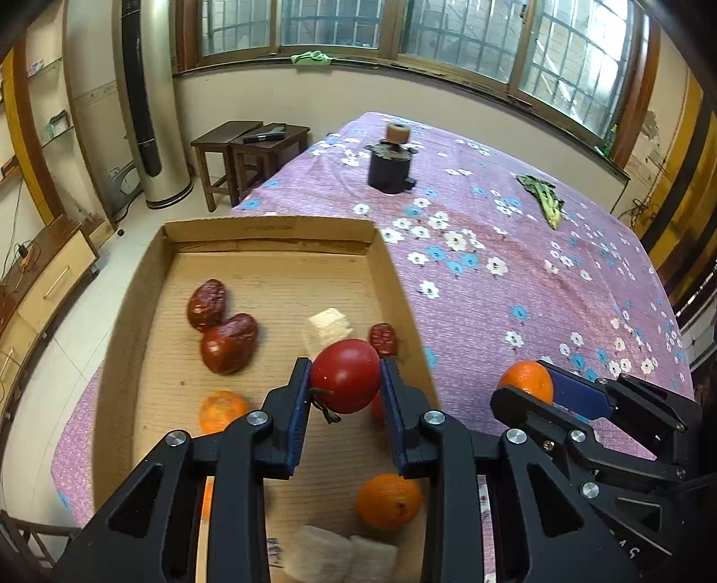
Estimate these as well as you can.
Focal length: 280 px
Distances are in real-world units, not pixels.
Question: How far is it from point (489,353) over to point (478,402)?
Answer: 4.9 centimetres

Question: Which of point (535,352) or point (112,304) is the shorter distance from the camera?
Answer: Point (535,352)

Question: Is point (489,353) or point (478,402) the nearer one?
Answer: Point (478,402)

